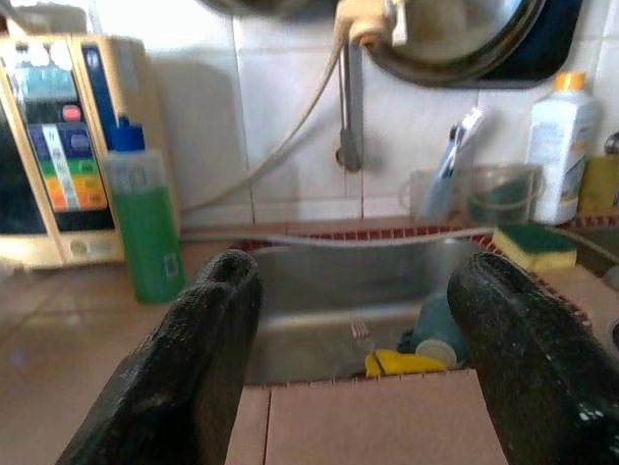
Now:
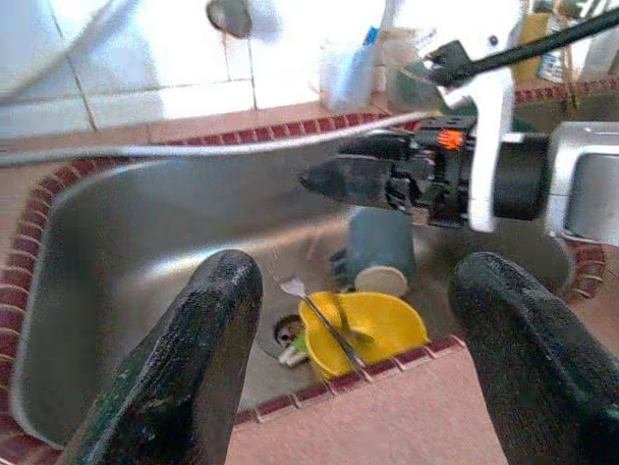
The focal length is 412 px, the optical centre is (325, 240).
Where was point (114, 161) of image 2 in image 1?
[262, 244]
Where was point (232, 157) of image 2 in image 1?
[338, 249]
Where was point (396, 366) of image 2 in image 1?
[400, 375]
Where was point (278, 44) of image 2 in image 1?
[383, 176]
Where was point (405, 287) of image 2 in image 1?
[454, 362]
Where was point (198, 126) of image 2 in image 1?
[319, 227]
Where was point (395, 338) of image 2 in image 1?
hidden
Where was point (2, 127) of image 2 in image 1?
[205, 219]
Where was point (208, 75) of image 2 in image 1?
[331, 194]
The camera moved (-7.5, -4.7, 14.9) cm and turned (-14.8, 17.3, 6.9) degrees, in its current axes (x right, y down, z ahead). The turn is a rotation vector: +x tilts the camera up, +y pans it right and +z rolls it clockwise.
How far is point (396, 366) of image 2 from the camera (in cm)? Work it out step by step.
In image 1: (400, 375)
Lens distortion: small
Without the rotation = (400, 375) rotated by (14.8, -17.3, -6.9) degrees = (282, 261)
Parallax in x = 282 - 396 = -114 px
Pixels from centre = 282 - 325 = -43 px
Depth = (focal length · move right - pixels from centre · move ahead) / parallax = (412 · (-7.5) - (-43) · 14.9) / (-114) = (-3090 - (-640.7)) / (-114) = -2449.3 / (-114) = 21.5 cm
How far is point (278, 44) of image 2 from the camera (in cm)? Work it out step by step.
In image 1: (383, 176)
Lens distortion: small
Without the rotation = (383, 176) rotated by (14.8, -17.3, -6.9) degrees = (241, 59)
Parallax in x = 241 - 278 = -37 px
Pixels from centre = 241 - 325 = -84 px
Depth = (focal length · move right - pixels from centre · move ahead) / parallax = (412 · (-7.5) - (-84) · 14.9) / (-37) = (-3090 - (-1251.6)) / (-37) = -1838.4 / (-37) = 49.7 cm
